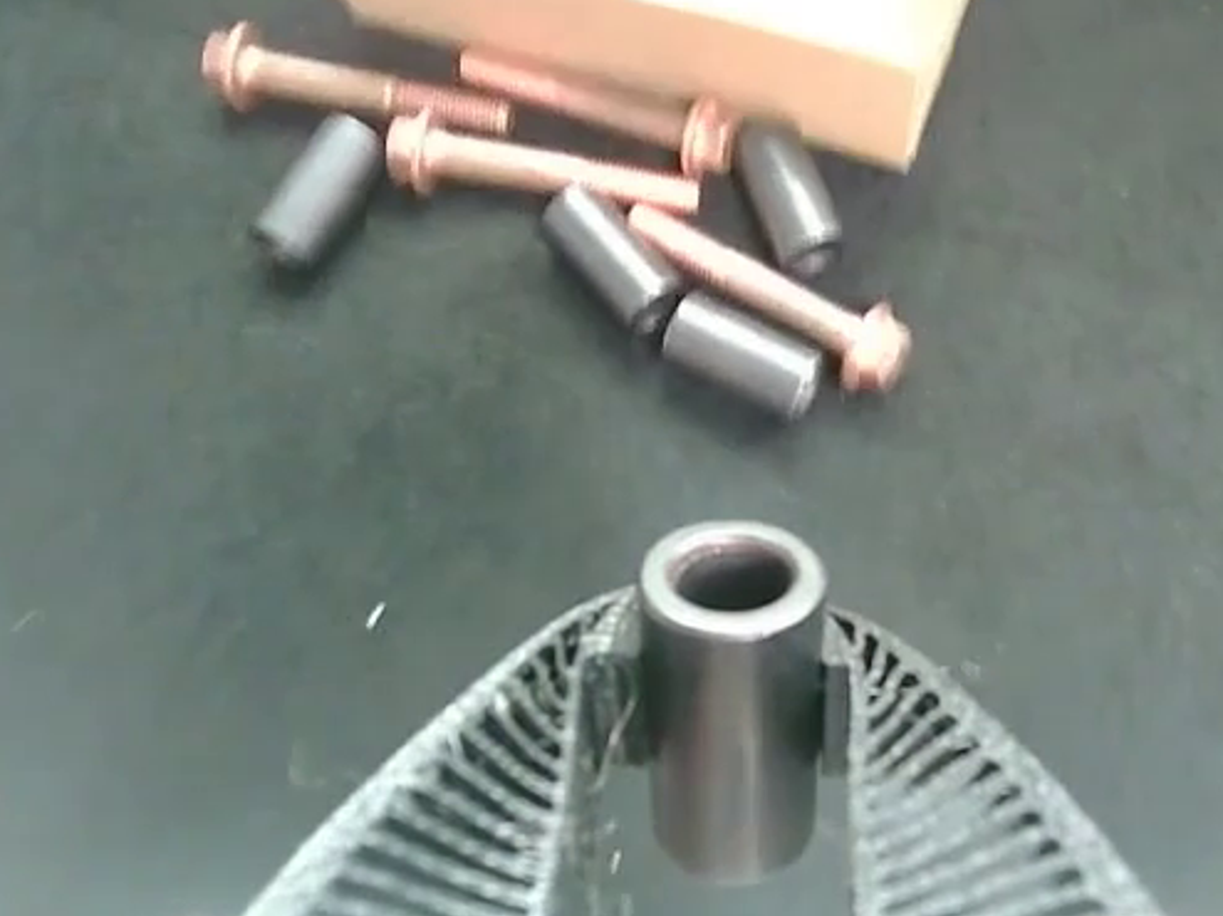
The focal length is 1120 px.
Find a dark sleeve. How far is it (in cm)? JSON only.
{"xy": [734, 729], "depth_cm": 11.2}
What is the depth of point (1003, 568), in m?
0.255
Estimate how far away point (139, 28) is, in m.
0.303
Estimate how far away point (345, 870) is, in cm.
8.4
